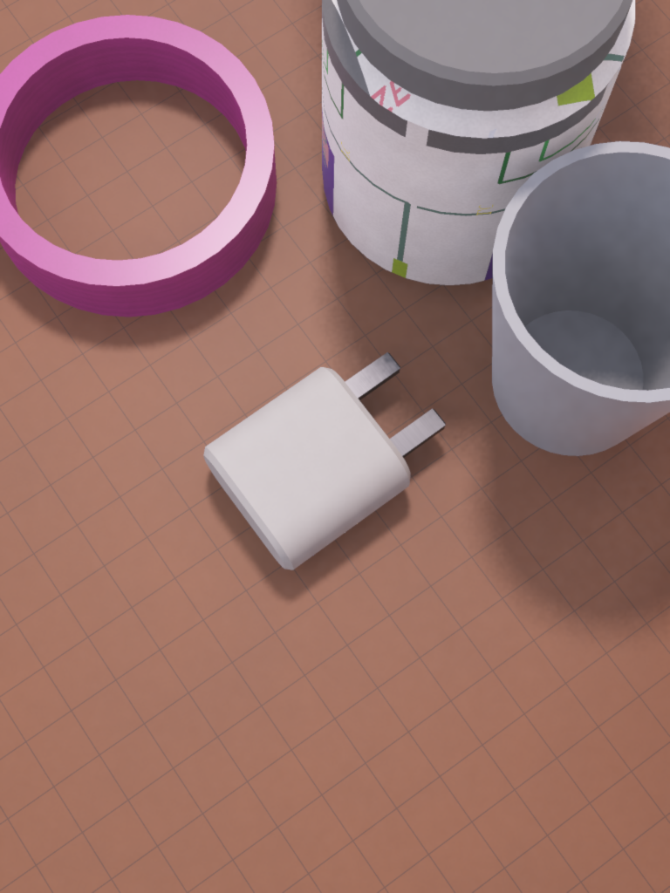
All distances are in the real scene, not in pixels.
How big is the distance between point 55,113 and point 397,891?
0.27 meters

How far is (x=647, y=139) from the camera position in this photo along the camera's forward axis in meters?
0.42

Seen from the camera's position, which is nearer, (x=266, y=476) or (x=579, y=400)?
(x=579, y=400)

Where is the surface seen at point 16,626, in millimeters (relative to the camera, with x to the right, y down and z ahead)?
(-93, 52, 370)

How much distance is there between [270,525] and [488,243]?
0.10m

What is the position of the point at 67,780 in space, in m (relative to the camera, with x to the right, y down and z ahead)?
(-0.075, 0.094, 0.358)

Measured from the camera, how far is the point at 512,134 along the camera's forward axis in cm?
31.0

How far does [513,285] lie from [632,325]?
5.3 centimetres

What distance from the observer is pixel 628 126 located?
41.8cm

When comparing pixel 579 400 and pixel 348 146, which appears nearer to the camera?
pixel 579 400

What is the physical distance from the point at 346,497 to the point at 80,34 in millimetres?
170

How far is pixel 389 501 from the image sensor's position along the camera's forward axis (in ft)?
1.25

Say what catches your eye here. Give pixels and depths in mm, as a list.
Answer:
- charger (316,461): 362 mm

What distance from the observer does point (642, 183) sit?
33.3cm

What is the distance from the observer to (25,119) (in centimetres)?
40.5

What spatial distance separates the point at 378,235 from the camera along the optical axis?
378 millimetres

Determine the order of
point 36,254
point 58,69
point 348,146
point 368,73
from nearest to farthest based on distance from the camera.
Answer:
1. point 368,73
2. point 348,146
3. point 36,254
4. point 58,69

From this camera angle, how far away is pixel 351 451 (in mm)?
363
